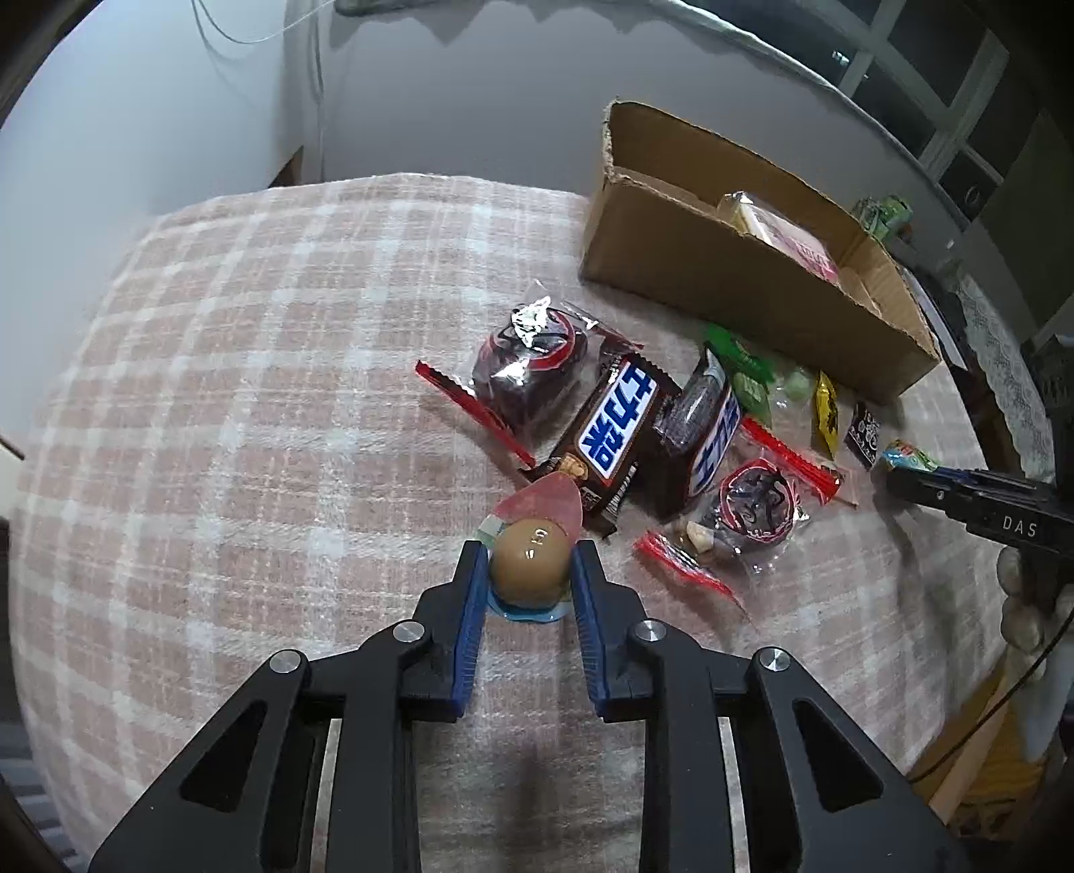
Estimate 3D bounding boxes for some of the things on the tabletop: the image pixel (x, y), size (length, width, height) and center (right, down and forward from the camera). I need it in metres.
- clear plastic snack package: [524, 370]; [0.066, 0.050, 0.030]; [-0.002, -0.029, 0.154] m
- black candy wrapper: [600, 449]; [0.070, 0.033, 0.019]; [0.027, -0.001, 0.152] m

